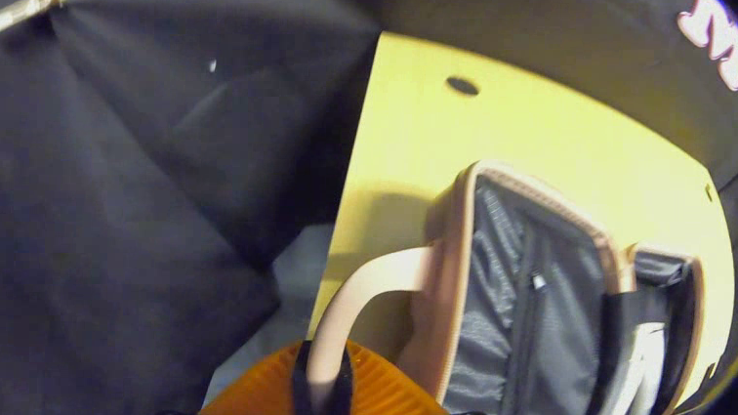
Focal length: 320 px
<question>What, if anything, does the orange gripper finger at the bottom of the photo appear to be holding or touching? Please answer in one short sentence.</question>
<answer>It appears to be touching a pale, curved handle.</answer>
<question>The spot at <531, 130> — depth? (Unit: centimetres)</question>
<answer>41.9 centimetres</answer>
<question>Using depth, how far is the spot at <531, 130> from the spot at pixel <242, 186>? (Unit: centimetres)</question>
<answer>50.3 centimetres</answer>
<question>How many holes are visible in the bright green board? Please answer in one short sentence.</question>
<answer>There is no bright green board, as the board with holes is yellow.</answer>
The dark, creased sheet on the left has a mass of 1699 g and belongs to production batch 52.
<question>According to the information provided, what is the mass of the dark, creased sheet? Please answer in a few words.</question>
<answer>1699 g</answer>
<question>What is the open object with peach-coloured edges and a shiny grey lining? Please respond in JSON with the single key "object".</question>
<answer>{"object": "bag"}</answer>
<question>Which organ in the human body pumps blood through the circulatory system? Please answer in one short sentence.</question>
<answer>The heart pumps blood through the circulatory system.</answer>
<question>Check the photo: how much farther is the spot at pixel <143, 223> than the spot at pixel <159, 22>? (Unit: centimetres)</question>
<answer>7.5 centimetres</answer>
